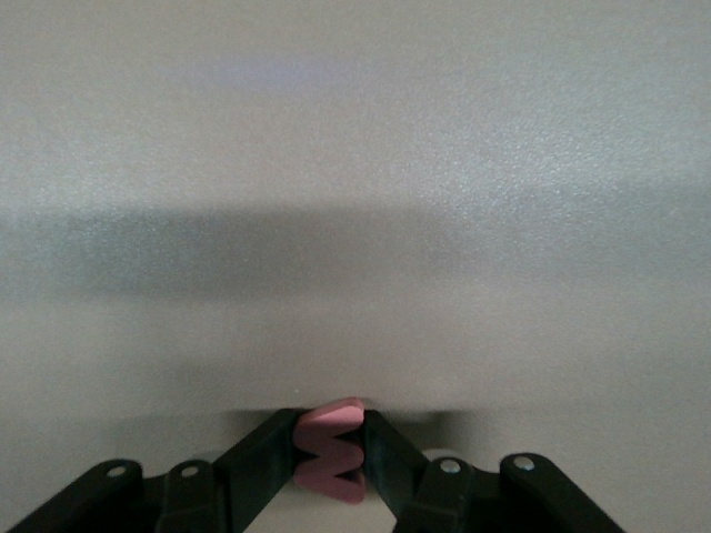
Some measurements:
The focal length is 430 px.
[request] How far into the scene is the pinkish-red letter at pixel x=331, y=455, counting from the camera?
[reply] Estimated at 14.1 cm.
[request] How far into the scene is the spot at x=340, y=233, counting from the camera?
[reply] Estimated at 14.2 cm.
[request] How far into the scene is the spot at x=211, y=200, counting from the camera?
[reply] Estimated at 14.1 cm.
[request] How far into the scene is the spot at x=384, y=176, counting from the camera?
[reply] Estimated at 13.9 cm.
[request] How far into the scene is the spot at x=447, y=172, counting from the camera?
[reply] Estimated at 13.9 cm.
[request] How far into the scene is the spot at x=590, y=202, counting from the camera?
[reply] Estimated at 13.9 cm.
